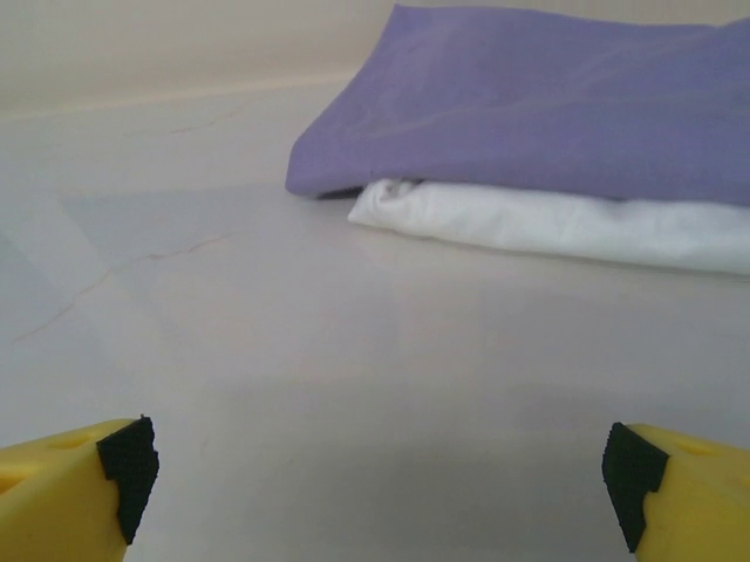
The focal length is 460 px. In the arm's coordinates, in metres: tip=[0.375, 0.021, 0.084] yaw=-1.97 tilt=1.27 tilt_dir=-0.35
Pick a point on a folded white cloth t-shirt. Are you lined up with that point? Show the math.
Folded white cloth t-shirt: pixel (527, 223)
Going straight down, the gripper lands at: (408, 550)
Offset right in the picture ≈ 0.064 m
Offset up in the picture ≈ 0.132 m
Picture right, in the arm's axes = (cos(yaw), sin(yaw)) = (cos(-1.97), sin(-1.97)) = (-0.389, -0.921)
Picture up, in the arm's axes = (-sin(yaw), cos(yaw)) = (0.921, -0.389)
Move = offset right × picture right + offset up × picture up = 0.064 × (-0.389, -0.921) + 0.132 × (0.921, -0.389) = (0.097, -0.110) m
New position = tip + move = (0.375, 0.021) + (0.097, -0.110) = (0.472, -0.089) m
Length of the move = √(0.097² + (-0.110)²) = 0.147 m
Lined up (within 0.02 m)? 0.147 ≥ 0.02, so no
